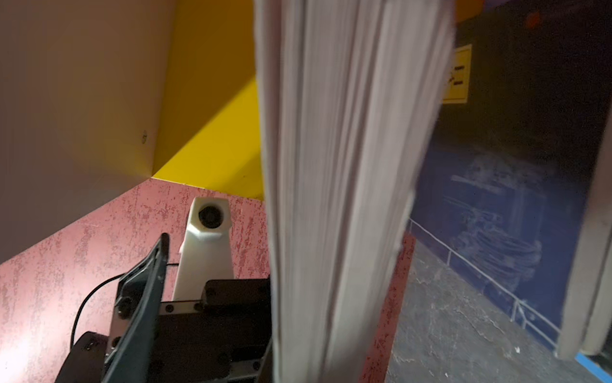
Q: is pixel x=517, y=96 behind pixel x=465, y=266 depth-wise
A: Nope.
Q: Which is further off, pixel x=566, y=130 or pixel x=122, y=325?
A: Pixel x=122, y=325.
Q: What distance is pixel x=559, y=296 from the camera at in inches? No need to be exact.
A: 5 inches.
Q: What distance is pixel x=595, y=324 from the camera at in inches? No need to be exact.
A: 5 inches.
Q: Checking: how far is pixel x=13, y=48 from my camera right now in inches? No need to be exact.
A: 4 inches.
